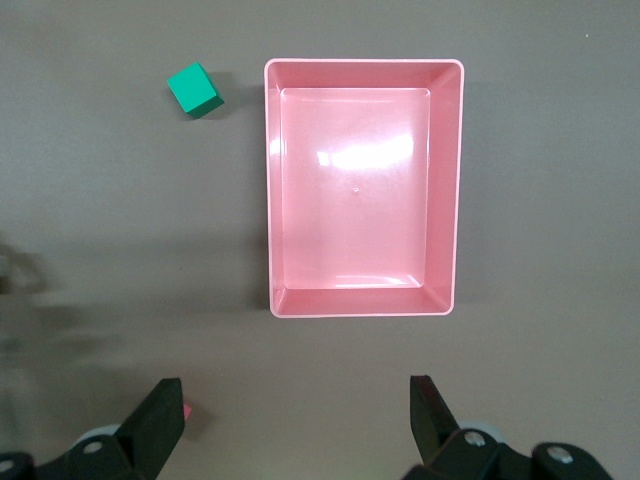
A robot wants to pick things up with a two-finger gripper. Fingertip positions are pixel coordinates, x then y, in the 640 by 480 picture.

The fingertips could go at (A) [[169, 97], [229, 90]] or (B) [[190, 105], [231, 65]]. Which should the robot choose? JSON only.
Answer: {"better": "A", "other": "finger_hits_object"}

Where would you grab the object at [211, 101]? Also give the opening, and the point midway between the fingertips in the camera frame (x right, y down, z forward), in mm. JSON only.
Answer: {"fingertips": [[177, 105], [220, 79]], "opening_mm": 70, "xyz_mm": [-170, -205, 529]}

